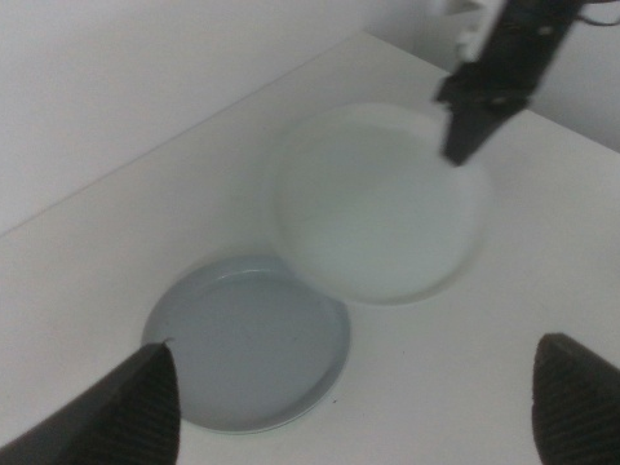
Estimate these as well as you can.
sideways alignment to the white bowl at pixel (373, 200) ... 3.0 cm right
sensor-to-white bowl at pixel (373, 200) distance ... 50.2 cm
